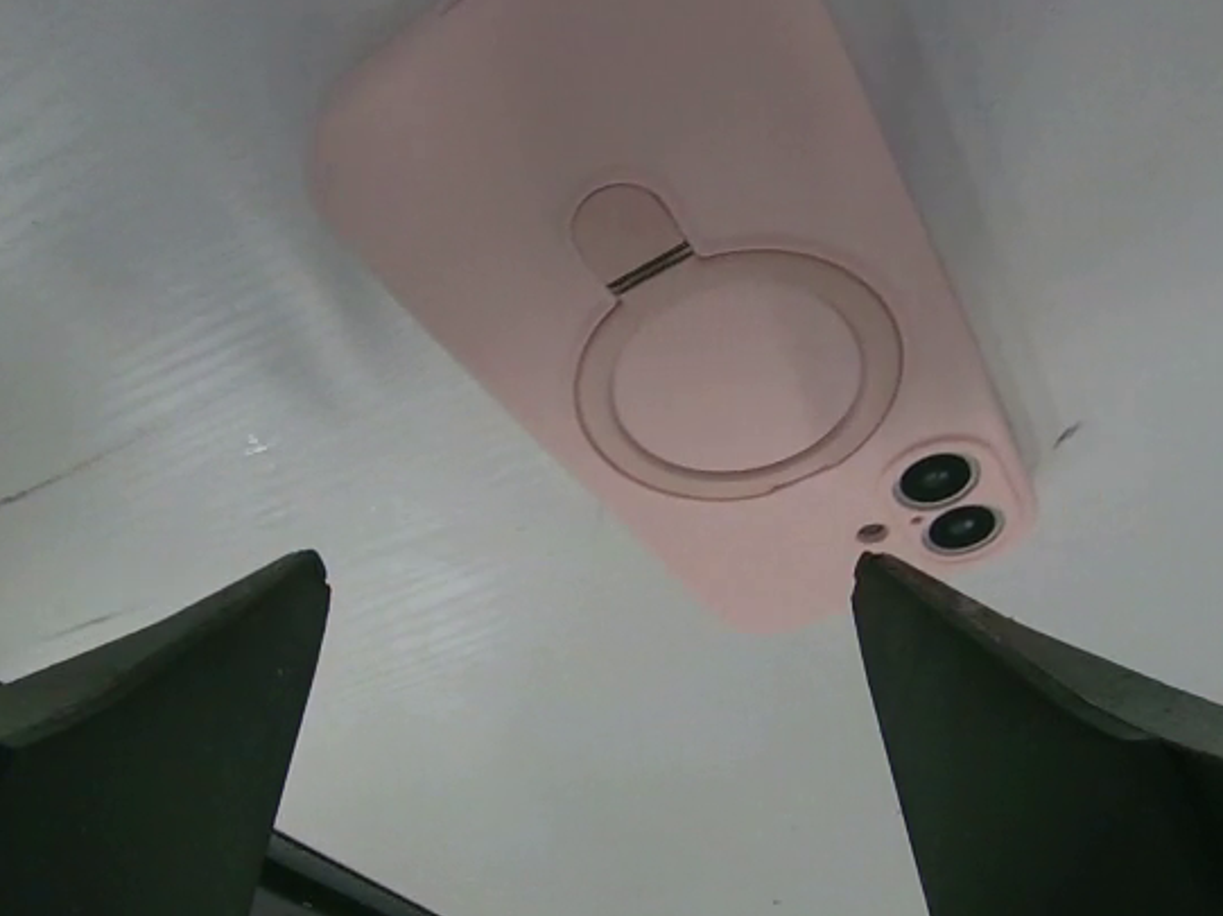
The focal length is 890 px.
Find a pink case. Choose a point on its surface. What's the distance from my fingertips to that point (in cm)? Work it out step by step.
Where the fingertips would meet: at (587, 568), depth: about 14.9 cm
Pink case: at (616, 170), depth: about 12.9 cm
Ahead = object depth - fingertip depth = 12.9 - 14.9 = -2.0 cm
Right of the fingertips: about 0.4 cm
Down from the fingertips: about -6.0 cm
Total distance = sqrt(ahead^2 + right^2 + down^2) = sqrt((-2.0)^2 + 0.4^2 + (-6.0)^2) = 6.3 cm
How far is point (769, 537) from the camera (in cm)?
18.6
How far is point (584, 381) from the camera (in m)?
0.16
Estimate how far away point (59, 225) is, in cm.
13.6
